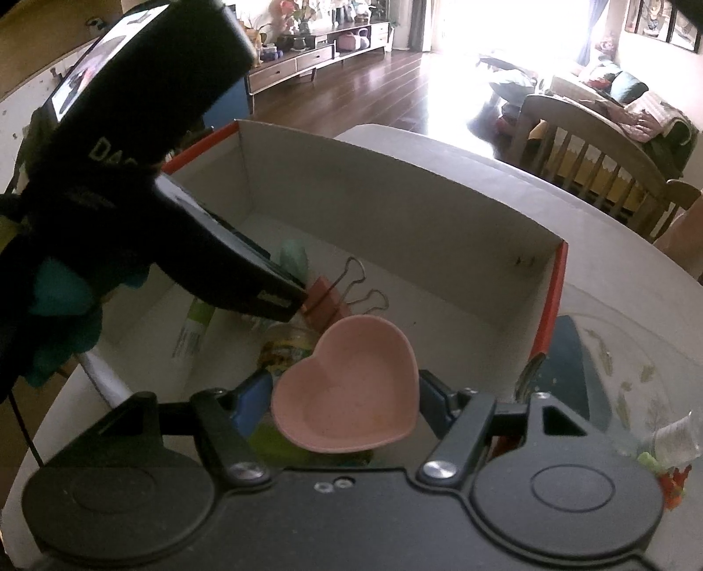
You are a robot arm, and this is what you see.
Looking at point (554,257) and point (408,37), the camera sits closer to point (554,257).
From where the picture was taken, point (462,276) is about 23.7 cm away.
From the viewpoint of this photo, point (398,312) is 26.0 cm away.
The distance of point (270,32) from point (408,37) is about 233.8 cm.
From the viewpoint of this photo, point (270,32) is 201.0 cm away.
Measured from the camera, the farther of point (389,435) and point (375,27) is point (375,27).
Straight-line distance, point (389,435) to point (398,312): 14.8 cm.
